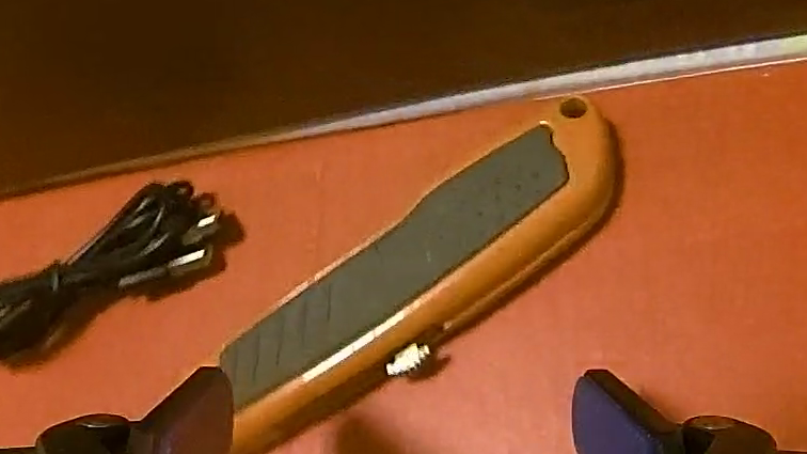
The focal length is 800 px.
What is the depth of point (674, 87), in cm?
20.9
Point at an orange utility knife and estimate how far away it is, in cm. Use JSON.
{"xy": [370, 319], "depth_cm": 19.1}
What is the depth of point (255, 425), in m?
0.19
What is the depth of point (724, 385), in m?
0.17
